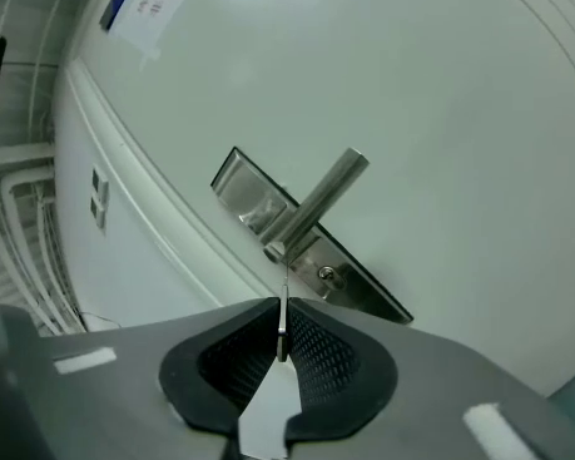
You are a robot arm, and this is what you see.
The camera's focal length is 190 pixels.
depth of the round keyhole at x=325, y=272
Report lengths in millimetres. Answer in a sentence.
It's about 221 mm away.

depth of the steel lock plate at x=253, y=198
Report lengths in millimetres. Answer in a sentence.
It's about 223 mm away.

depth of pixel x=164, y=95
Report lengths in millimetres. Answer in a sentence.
It's about 223 mm away.

